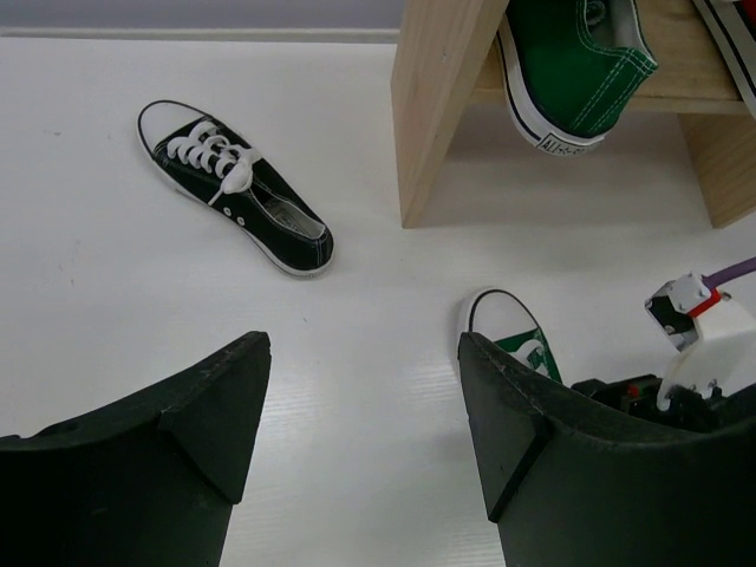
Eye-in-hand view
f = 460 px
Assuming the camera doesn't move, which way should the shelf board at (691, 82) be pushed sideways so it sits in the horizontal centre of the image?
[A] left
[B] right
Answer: A
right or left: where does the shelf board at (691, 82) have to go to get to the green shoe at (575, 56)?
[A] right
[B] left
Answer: B
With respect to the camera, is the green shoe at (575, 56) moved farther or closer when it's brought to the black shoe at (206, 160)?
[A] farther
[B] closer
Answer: A
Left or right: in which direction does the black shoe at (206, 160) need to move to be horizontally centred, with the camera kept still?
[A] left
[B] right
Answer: B
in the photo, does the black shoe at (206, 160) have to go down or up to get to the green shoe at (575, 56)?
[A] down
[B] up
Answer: B
